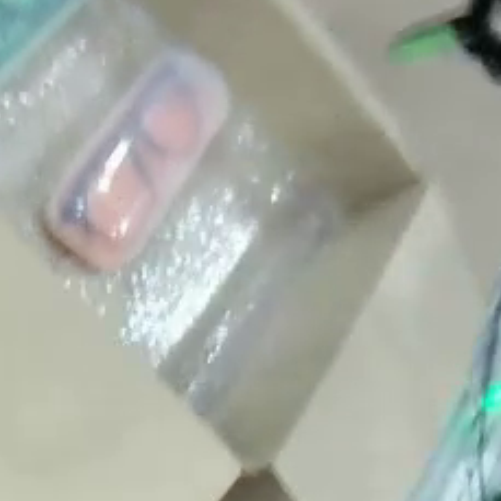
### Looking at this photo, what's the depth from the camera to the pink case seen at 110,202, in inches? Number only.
18.8

